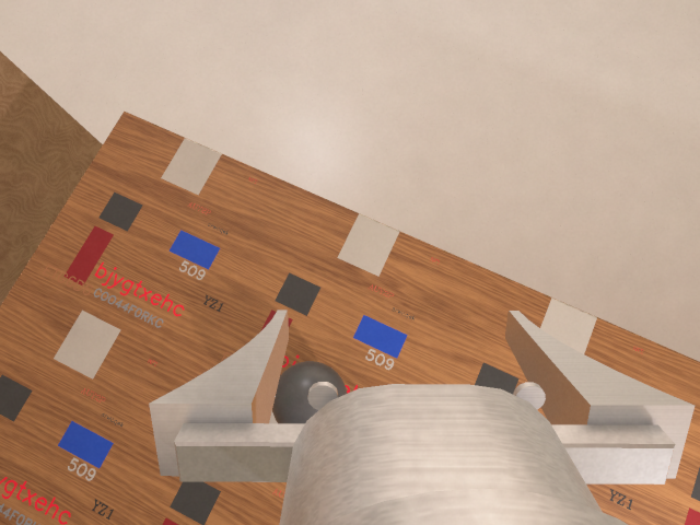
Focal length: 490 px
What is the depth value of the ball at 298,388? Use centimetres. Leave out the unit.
40.3
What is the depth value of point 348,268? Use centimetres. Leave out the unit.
49.3
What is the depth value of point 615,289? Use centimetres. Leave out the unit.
116.1
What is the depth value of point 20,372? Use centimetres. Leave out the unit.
47.7
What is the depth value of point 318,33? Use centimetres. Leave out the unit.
135.1
